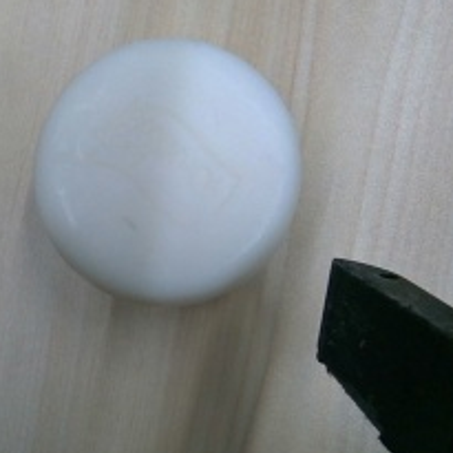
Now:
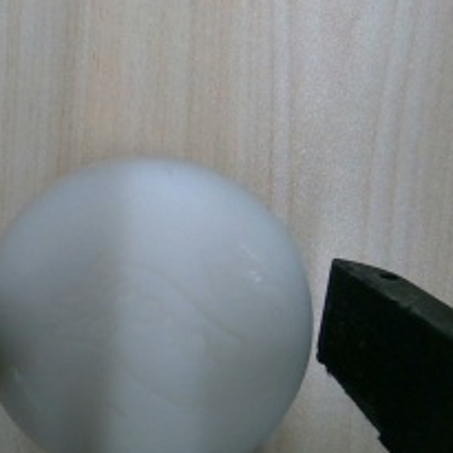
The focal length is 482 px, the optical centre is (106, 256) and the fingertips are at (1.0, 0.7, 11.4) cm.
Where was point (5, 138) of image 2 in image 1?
[77, 51]
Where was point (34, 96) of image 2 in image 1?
[105, 20]
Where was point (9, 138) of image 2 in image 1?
[81, 51]
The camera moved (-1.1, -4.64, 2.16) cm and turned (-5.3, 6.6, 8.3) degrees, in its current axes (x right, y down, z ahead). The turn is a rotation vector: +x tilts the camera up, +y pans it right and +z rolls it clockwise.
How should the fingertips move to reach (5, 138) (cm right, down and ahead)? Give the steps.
Match in image 1: (77, 51)
Lens distortion: small
Corrected for the turn = (77, 51) rotated by (5.3, -6.6, -8.3) degrees = (-17, 3)
Parallax in y = 3 - 138 = -135 px
Pixels from centre = 3 - 256 = -253 px
Depth = (focal length * move down - pixels from centre * move ahead) / parallax = (482 * (-4.64) - (-253) * 2.16) / (-135) = (-2236.48 - (-546.48)) / (-135) = -1690 / (-135) = 12.5 cm
Right of the camera = (x - centre x) * depth / focal length = (5 - 106) * 12.5 / 482 = -2.6 cm
Down from the camera = (y - centre y) * depth / focal length = (138 - 256) * 12.5 / 482 = -3.1 cm
From the fingertips = (right, down, depth) - fingertips = (-2.6, -3.1, 12.5) - (1.0, 0.7, 11.4) = (-3.6, -3.8, 1.1) cm
Would closing now pinch that exact spot? no
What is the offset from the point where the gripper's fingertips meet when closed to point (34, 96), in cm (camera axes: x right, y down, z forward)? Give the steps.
Match in image 1: (105, 20)
Lens distortion: small
Corrected for the turn = (105, 20) rotated by (5.3, -6.6, -8.3) degrees = (8, -34)
Parallax in y = -34 - 96 = -130 px
Pixels from centre = -34 - 256 = -290 px
Depth = (focal length * move down - pixels from centre * move ahead) / parallax = (482 * (-4.64) - (-290) * 2.16) / (-130) = (-2236.48 - (-626.4)) / (-130) = -1610.08 / (-130) = 12.4 cm
Right of the camera = (x - centre x) * depth / focal length = (34 - 106) * 12.4 / 482 = -1.9 cm
Down from the camera = (y - centre y) * depth / focal length = (96 - 256) * 12.4 / 482 = -4.1 cm
From the fingertips = (right, down, depth) - fingertips = (-1.9, -4.1, 12.4) - (1.0, 0.7, 11.4) = (-2.9, -4.8, 1.0) cm
Would closing now pinch that exact spot? no
